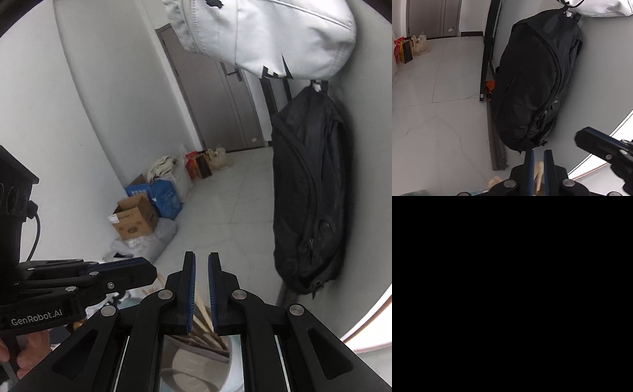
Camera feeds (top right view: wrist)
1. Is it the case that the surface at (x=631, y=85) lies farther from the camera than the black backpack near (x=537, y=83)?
no
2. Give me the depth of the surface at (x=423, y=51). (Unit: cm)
150.5
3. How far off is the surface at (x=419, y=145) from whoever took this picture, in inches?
29.3
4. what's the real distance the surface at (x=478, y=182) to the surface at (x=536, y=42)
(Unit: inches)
27.2
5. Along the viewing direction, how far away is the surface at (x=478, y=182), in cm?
66.5
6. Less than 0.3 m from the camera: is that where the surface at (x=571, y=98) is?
no
